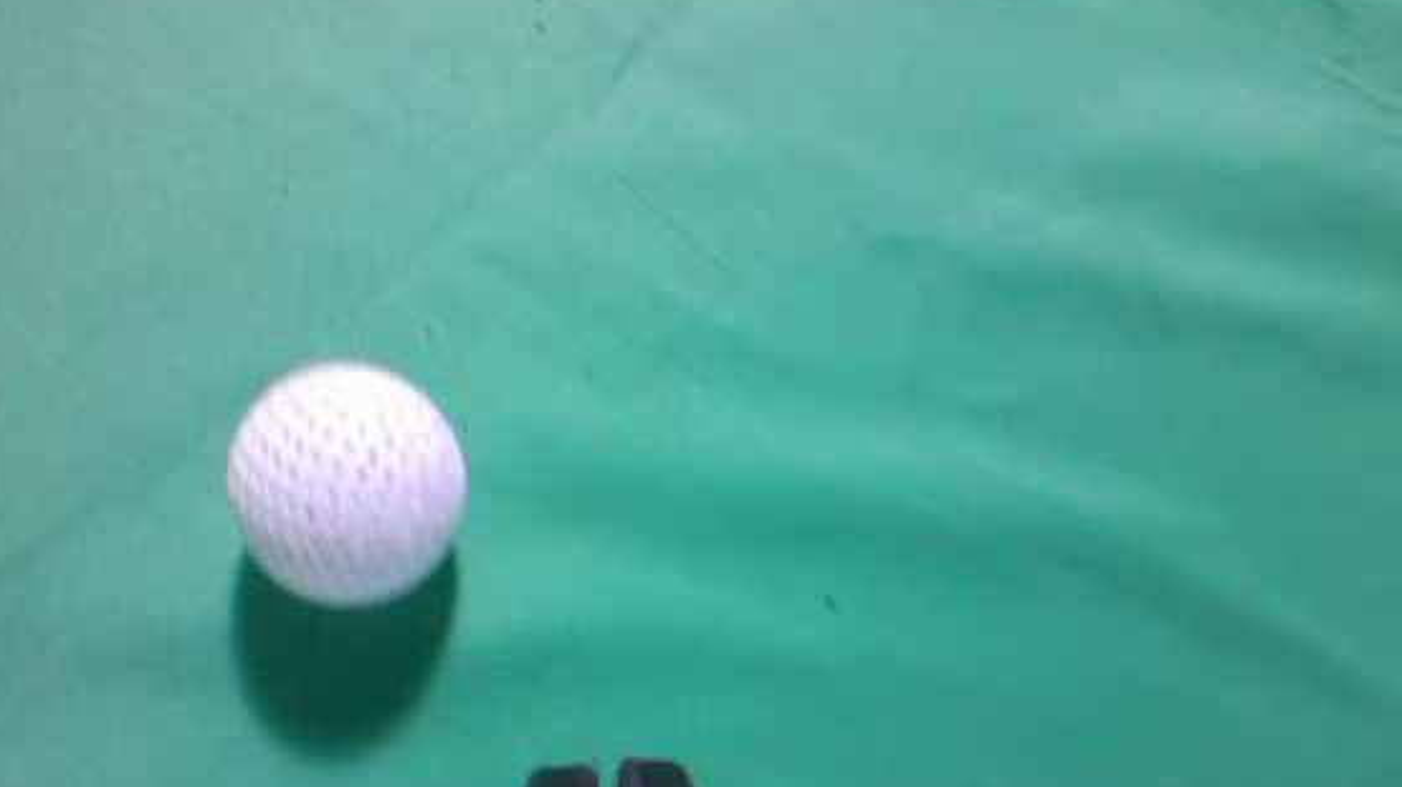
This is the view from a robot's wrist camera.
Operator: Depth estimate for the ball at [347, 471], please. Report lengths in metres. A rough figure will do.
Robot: 0.19
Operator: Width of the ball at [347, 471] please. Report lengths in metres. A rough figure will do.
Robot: 0.04
